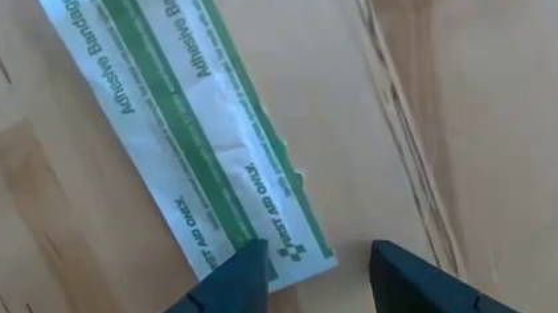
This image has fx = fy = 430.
I'd like the distance from the camera to pixel <45, 301>. Roughly is fine. Answer in a sentence. Answer: The depth is 112 mm.
How far does pixel <321, 311> sit from the strip packet @ <179, 116>? Roughly is fine. Tell me briefly. Answer: Just about 61 mm.
Say the depth of the strip packet @ <179, 116>. Roughly is fine. Tell me briefly. Answer: About 106 mm from the camera.
